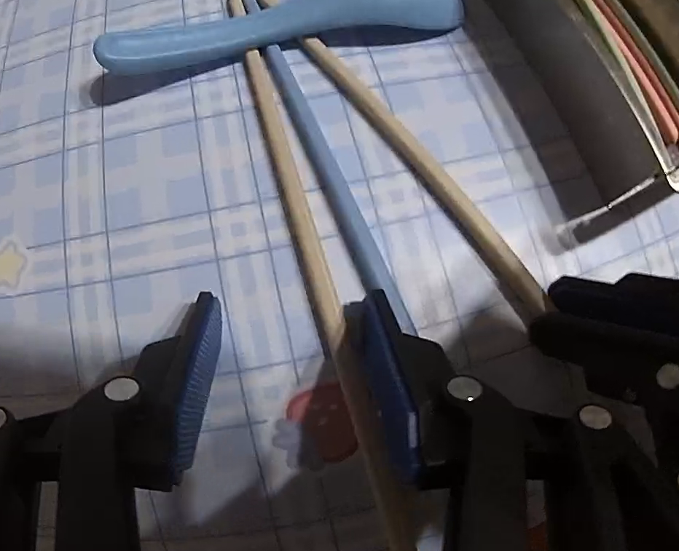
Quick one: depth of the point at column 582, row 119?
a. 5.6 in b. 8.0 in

a.

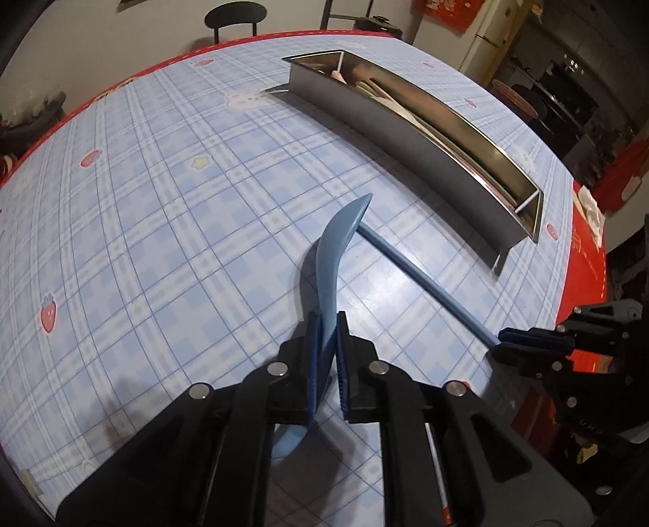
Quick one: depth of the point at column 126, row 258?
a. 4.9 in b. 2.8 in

a.

